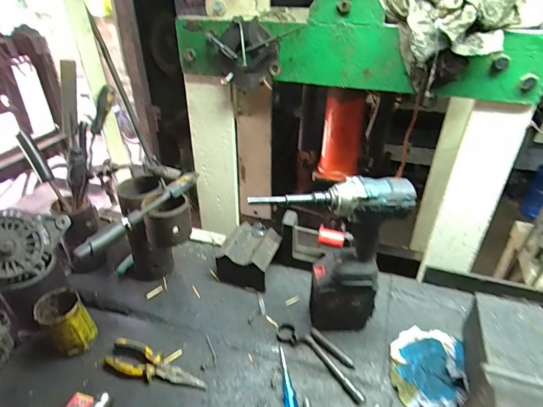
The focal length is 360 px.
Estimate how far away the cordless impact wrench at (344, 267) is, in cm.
65.0
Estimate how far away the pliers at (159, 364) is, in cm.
64.8
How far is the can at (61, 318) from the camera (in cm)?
69.0
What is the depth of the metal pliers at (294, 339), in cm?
66.8
